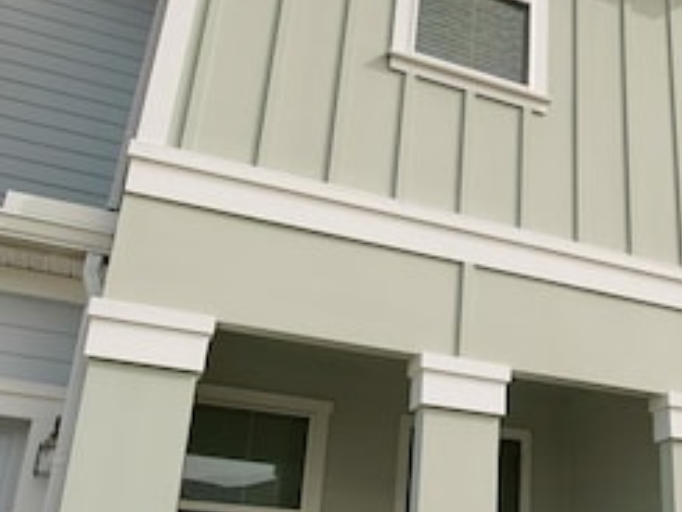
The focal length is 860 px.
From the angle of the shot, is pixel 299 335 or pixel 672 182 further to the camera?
pixel 672 182

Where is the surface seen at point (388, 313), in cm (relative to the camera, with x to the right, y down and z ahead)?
(27, 32, 480)

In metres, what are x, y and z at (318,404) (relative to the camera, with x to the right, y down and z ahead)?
(-0.13, 1.04, 6.17)

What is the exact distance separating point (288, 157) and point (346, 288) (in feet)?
2.69

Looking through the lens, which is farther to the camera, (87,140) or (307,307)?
(87,140)

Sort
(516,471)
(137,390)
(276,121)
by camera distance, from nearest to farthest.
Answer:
(137,390) < (276,121) < (516,471)

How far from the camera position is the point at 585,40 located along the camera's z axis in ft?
19.5

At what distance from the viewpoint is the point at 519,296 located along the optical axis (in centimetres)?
506

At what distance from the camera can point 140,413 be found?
4.29 metres

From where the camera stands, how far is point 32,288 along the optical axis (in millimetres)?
5225

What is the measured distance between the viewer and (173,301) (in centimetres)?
450

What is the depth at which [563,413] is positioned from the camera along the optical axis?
6727 mm

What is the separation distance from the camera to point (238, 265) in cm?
468

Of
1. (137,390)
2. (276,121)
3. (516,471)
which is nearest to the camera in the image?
(137,390)

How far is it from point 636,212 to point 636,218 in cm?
4

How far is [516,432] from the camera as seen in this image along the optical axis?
6.62 m

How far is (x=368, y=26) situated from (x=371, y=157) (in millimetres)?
899

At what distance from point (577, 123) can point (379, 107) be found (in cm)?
139

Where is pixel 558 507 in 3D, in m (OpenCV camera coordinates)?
(1.68, 1.97, 6.48)

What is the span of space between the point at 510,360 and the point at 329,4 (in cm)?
244

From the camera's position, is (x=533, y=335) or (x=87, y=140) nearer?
(x=533, y=335)

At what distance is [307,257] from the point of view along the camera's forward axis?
4.80m

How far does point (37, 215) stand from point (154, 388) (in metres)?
1.29
